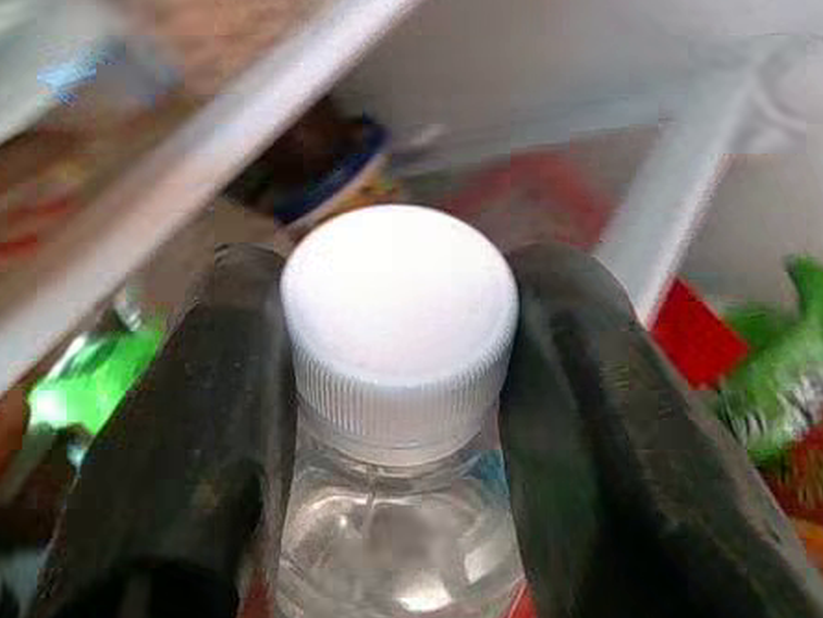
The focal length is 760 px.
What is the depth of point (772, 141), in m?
0.382
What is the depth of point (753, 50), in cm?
36.7
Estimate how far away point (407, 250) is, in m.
0.089
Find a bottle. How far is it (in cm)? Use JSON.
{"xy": [400, 565], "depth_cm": 10.4}
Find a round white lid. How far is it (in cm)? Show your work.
Pixel: (400, 298)
Edge pixels: (383, 205), (429, 460)
Apparent span = √((429 − 383)² + (460 − 205)²) = 259 px
Physical span ≈ 3.1 cm
Depth = focal length × physical span / apparent span = 760 × 3.1 / 259 = 9.1 cm
